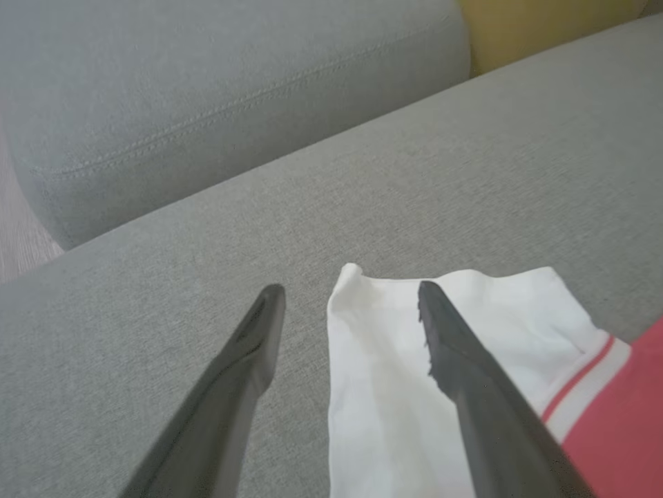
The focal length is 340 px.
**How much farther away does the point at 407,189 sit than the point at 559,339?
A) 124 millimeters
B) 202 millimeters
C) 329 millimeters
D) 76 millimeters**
D)

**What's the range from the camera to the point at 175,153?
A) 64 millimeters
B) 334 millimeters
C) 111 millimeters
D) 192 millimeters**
B)

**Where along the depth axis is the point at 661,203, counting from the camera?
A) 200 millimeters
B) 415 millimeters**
A)

